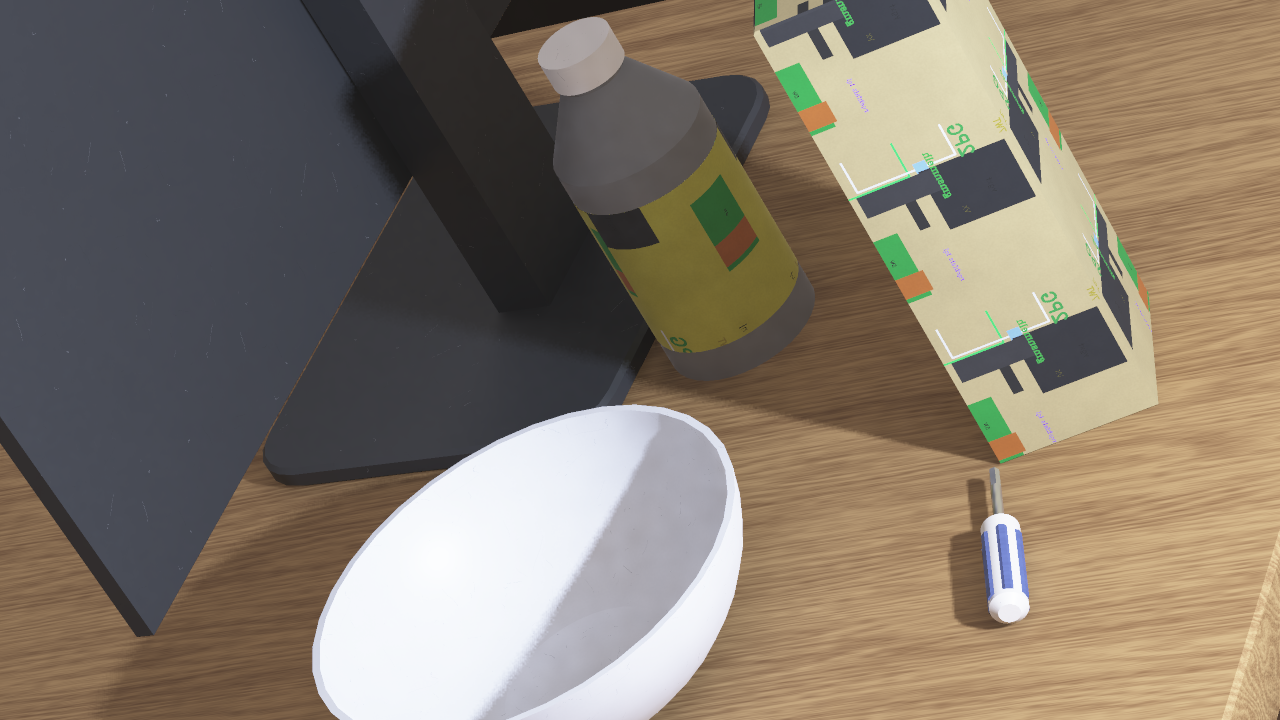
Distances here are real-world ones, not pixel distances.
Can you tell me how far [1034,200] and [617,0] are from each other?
1.53 m

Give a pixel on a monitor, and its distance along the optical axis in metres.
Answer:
(248, 241), 2.141 metres

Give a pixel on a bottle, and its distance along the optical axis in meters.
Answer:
[672,207], 2.131 meters

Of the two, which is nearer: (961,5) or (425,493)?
(961,5)

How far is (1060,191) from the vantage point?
6.592ft

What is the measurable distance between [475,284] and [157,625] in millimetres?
280

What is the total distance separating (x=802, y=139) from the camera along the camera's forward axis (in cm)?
228.2

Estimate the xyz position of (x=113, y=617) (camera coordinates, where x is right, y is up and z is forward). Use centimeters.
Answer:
(-20.9, -10.2, 225.2)

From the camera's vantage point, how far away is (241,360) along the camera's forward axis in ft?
6.99

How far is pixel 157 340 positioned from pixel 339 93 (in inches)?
6.24

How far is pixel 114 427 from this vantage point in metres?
2.06

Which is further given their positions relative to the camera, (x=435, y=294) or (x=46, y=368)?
(x=435, y=294)

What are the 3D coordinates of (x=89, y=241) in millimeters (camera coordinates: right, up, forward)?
(-200, 43, 2063)

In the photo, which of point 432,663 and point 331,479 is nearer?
point 432,663

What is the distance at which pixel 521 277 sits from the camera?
2.25 meters

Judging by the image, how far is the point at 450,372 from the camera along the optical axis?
225.3 cm

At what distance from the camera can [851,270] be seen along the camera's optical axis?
2.19 metres

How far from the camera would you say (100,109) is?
2.08 m

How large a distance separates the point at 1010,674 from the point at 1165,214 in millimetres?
243
